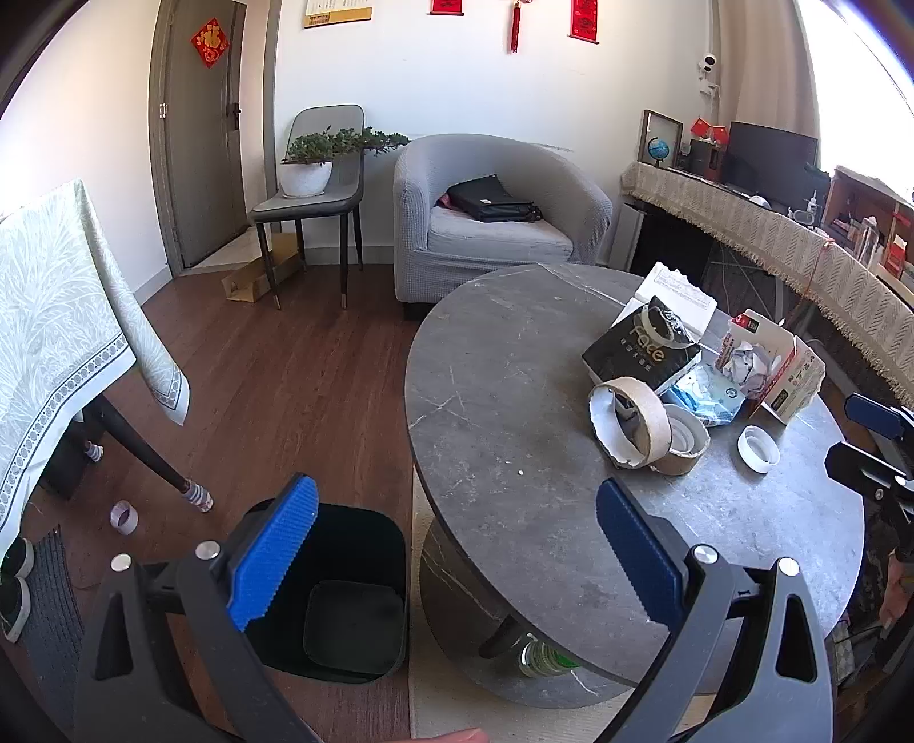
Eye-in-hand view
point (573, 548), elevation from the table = 0 cm
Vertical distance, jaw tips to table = 4 cm
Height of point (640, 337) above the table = 4 cm
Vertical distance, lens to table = 15 cm
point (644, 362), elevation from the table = 4 cm
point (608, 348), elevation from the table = 3 cm
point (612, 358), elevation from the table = 3 cm
